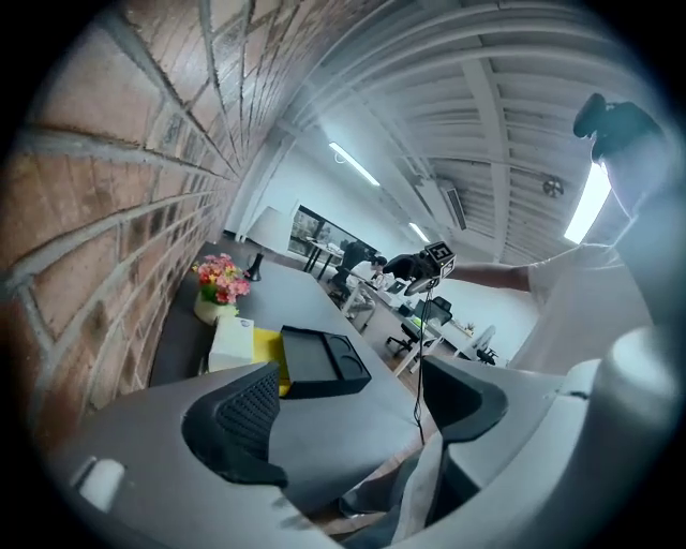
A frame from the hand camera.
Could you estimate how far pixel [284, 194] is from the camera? Maybe 3210 millimeters.
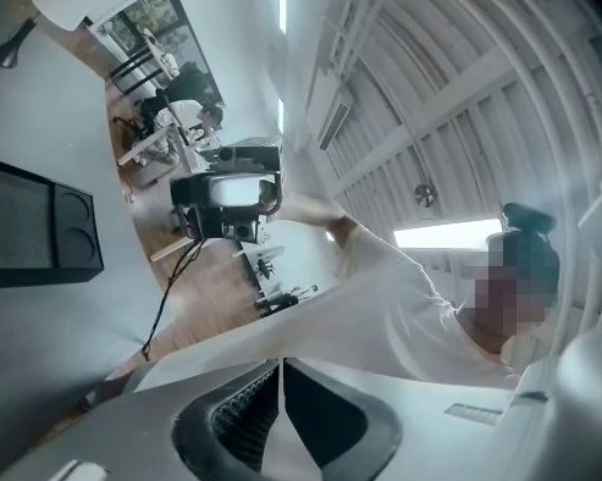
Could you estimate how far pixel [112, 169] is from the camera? Maybe 448 millimeters.
